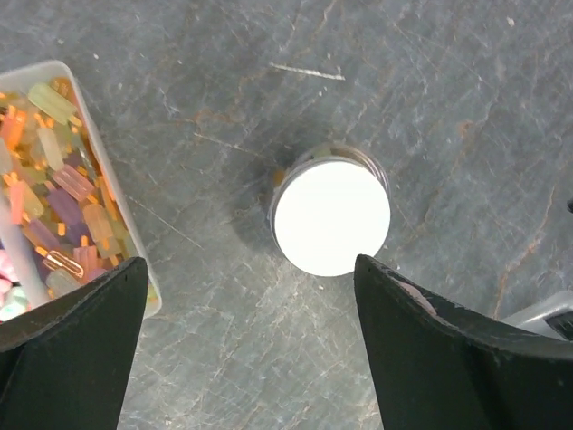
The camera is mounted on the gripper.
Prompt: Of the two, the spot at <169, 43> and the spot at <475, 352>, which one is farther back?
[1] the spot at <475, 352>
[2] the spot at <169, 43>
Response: 2

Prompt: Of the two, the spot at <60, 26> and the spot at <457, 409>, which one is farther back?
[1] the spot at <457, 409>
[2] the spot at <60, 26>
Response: 2

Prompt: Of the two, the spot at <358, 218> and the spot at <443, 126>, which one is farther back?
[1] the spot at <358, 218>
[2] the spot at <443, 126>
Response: 2

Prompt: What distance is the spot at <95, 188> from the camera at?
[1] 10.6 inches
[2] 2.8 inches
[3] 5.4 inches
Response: 1

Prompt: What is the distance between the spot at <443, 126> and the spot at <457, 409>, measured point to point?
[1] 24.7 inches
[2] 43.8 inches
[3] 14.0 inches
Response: 3

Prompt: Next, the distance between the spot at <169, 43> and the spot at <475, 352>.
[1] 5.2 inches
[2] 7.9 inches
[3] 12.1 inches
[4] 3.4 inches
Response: 3

